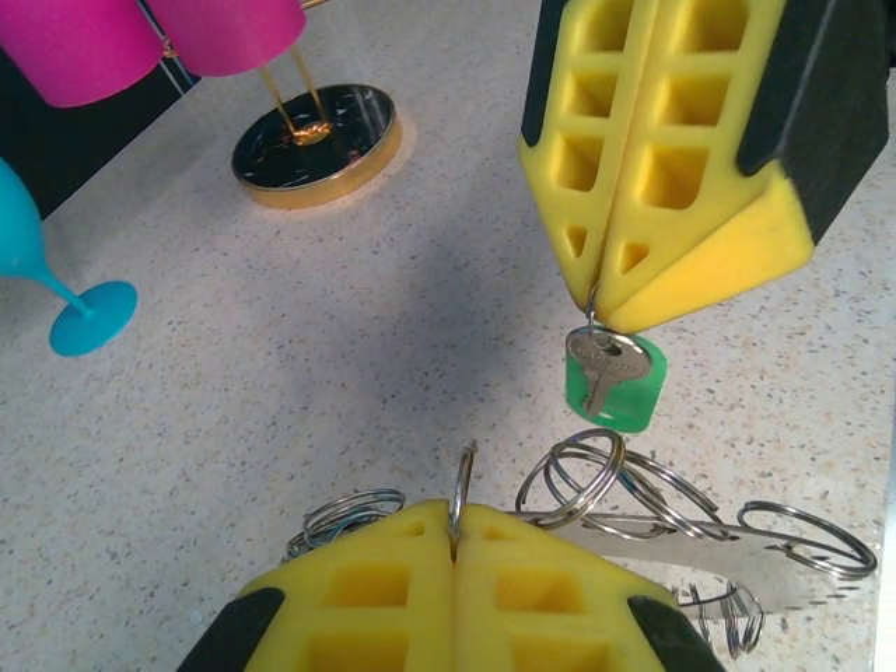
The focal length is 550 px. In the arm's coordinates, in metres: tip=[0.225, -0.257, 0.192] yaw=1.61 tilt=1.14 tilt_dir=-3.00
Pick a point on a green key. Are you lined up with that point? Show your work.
Green key: pixel (613, 378)
Where the gripper would land, going straight down: (544, 668)
Offset right in the image ≈ 0.032 m
Offset up in the image ≈ 0.037 m
Image right, in the arm's axes = (cos(yaw), sin(yaw)) = (cos(1.61), sin(1.61)) = (-0.039, 0.999)
Image up, in the arm's axes = (-sin(yaw), cos(yaw)) = (-0.999, -0.039)
Move = offset right × image right + offset up × image up = 0.032 × (-0.039, 0.999) + 0.037 × (-0.999, -0.039) = (-0.038, 0.031) m
Goal = tip + move = (0.225, -0.257) + (-0.038, 0.031) = (0.187, -0.226) m
Length of the move = √((-0.038)² + 0.031²) = 0.049 m
Lined up (within 0.02 m)? 0.049 ≥ 0.02, so no
